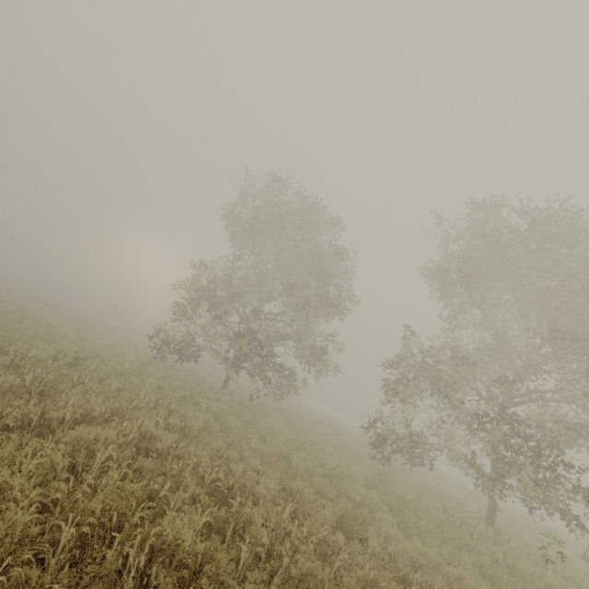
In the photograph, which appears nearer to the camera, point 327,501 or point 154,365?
point 327,501

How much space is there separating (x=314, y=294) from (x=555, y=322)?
34.3 feet

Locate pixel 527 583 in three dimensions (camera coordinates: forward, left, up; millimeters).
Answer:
(7102, -5626, -6980)

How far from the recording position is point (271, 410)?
59.9 ft

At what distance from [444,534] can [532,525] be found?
13.2 metres

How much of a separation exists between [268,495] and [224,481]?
1.61 metres

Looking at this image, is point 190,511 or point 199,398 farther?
point 199,398

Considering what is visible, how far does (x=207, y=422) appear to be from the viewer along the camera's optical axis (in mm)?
9797

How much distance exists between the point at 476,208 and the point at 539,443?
9793 mm

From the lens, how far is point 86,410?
6844mm

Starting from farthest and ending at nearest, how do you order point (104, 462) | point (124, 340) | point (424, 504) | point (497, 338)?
point (124, 340) > point (497, 338) > point (424, 504) > point (104, 462)

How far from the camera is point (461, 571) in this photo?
6176 millimetres

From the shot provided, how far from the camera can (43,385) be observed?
674cm

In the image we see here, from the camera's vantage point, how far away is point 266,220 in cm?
1811

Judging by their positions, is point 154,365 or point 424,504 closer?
point 424,504

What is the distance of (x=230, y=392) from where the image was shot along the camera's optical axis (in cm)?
1766

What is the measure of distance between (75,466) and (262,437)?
24.6ft

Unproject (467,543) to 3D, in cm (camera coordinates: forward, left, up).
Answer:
(840, -495, -710)

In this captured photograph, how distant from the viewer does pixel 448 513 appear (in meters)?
10.9

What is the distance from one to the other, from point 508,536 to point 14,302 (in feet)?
97.3

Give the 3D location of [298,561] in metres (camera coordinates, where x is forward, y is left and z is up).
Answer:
(4.25, -0.06, -3.85)

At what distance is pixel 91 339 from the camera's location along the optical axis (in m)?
17.5

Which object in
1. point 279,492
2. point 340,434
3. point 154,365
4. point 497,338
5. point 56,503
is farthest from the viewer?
point 340,434
